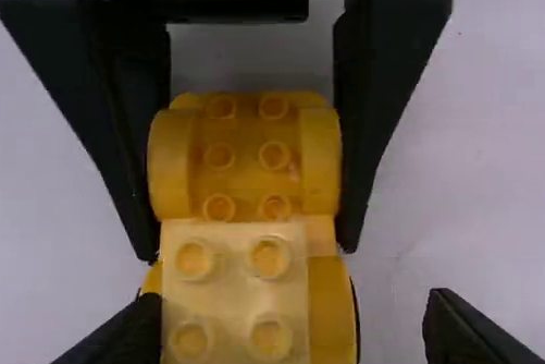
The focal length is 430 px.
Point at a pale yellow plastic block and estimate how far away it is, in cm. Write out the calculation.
Pixel: (235, 287)
Edges: (163, 317), (308, 317)
Size in pixels = 308 - 163 = 145 px
Real size ≈ 3.1 cm
Distance from the camera = focal length · real size / size in pixels = 430 · 3.1 / 145 = 9.2 cm
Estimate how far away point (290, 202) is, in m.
0.112
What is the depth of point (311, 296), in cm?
10.0
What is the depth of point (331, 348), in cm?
9.7
